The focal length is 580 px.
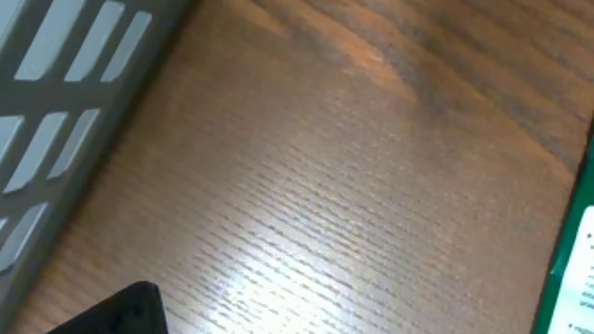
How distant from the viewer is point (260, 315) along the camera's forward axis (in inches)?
9.72

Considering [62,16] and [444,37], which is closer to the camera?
[62,16]

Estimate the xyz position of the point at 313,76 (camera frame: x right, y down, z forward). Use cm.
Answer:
(0.7, -3.7, 23.6)

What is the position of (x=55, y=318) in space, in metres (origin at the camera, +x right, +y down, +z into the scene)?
(-0.099, 0.063, 0.267)

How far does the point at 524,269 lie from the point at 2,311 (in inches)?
7.80

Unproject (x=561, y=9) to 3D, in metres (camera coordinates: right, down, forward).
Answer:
(0.105, -0.063, 0.212)

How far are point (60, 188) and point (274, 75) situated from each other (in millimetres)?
87

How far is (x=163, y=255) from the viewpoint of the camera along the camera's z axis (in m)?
0.255

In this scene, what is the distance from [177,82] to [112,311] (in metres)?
0.169

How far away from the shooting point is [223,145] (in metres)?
0.246

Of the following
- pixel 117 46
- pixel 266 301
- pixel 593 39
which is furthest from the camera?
pixel 266 301

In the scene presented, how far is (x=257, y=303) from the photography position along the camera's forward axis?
247 mm

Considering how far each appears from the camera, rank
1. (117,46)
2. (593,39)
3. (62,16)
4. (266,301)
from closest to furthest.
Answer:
(62,16), (117,46), (593,39), (266,301)

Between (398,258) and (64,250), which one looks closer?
(398,258)

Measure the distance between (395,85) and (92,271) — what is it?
148 mm

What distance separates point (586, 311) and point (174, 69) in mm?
191

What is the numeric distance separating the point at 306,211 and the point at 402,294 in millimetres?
51

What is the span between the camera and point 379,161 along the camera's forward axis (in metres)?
0.232

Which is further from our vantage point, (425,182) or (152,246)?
(152,246)

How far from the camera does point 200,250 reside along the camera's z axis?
0.251 m

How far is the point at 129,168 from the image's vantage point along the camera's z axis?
0.255m

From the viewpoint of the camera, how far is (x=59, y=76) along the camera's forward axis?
165 millimetres

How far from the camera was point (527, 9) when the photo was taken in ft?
0.705
